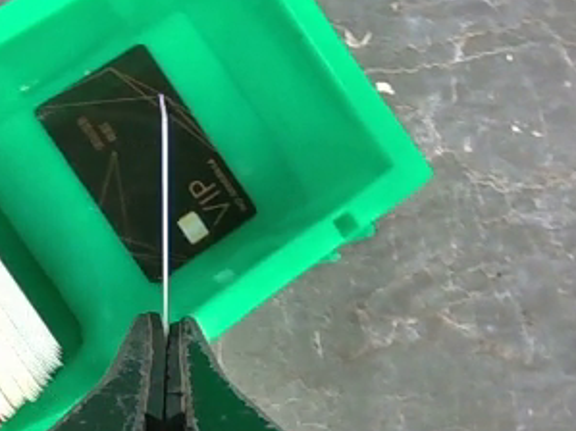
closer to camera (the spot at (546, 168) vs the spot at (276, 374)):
the spot at (276, 374)
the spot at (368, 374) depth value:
32.3 cm
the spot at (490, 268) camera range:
34.6 cm
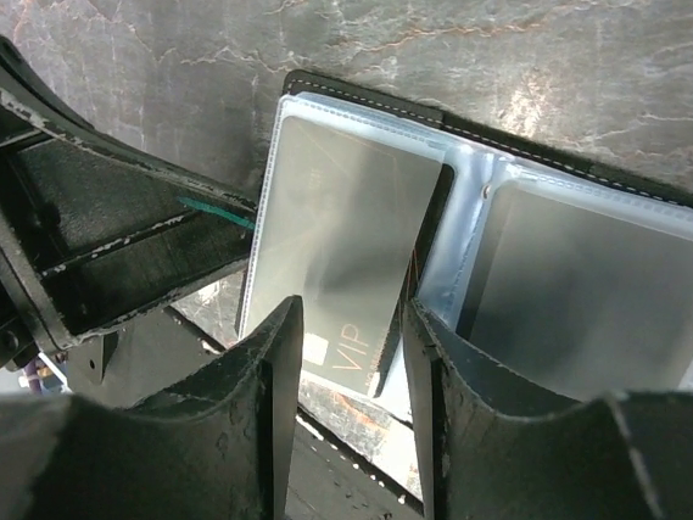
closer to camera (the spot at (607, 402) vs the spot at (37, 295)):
the spot at (607, 402)
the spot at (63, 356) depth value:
32.8 cm
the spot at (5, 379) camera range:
39.1 cm
